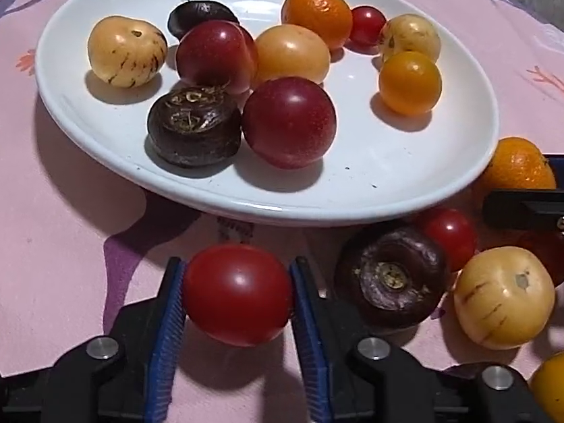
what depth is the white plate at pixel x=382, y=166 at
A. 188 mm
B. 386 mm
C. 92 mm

A. 188 mm

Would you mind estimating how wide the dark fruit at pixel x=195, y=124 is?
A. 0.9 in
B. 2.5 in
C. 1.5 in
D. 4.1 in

C. 1.5 in

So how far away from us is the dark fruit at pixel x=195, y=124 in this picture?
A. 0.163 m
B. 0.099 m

A. 0.163 m

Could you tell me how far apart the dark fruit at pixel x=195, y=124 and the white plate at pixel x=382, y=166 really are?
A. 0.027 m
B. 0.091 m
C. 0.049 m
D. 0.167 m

B. 0.091 m

